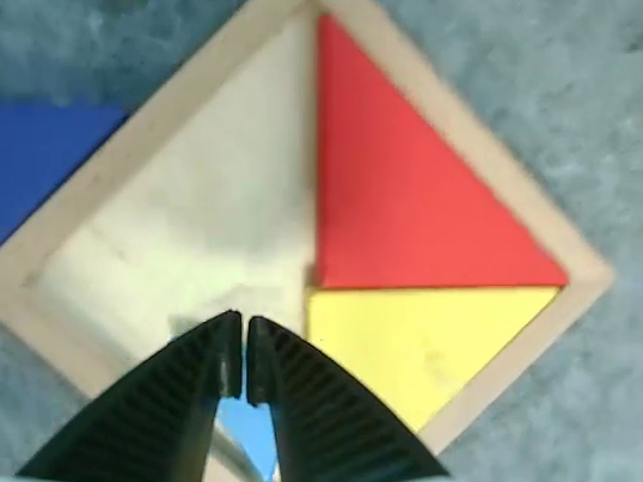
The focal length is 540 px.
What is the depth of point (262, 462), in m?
0.140
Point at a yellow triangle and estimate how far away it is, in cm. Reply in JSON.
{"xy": [436, 340], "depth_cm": 14.2}
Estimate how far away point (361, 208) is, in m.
0.136
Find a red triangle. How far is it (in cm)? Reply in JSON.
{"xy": [406, 190], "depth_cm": 13.7}
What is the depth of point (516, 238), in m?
0.142
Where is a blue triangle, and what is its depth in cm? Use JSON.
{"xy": [0, 185], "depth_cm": 12.7}
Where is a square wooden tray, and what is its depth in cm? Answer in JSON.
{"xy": [163, 119], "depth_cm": 13.0}
